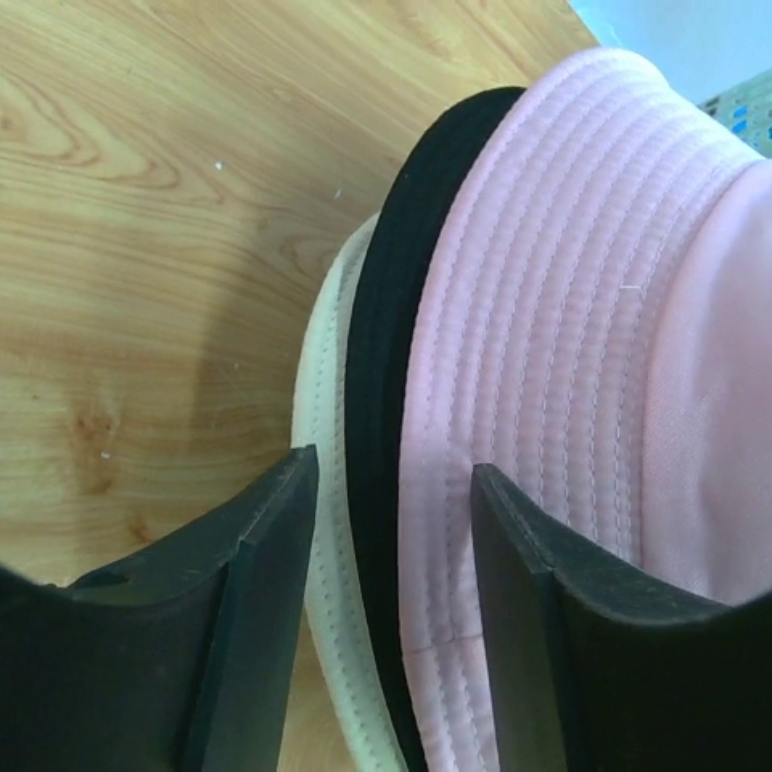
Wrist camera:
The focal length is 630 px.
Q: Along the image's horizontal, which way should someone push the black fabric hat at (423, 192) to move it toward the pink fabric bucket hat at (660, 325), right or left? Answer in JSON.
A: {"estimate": "right"}
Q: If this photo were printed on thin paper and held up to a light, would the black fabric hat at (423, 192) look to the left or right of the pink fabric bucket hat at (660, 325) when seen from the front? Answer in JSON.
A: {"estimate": "left"}
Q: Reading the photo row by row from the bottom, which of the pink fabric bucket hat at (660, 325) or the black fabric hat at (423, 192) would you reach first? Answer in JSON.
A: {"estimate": "the pink fabric bucket hat"}
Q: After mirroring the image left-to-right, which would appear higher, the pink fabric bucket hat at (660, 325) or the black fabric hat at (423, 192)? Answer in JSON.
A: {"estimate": "the black fabric hat"}
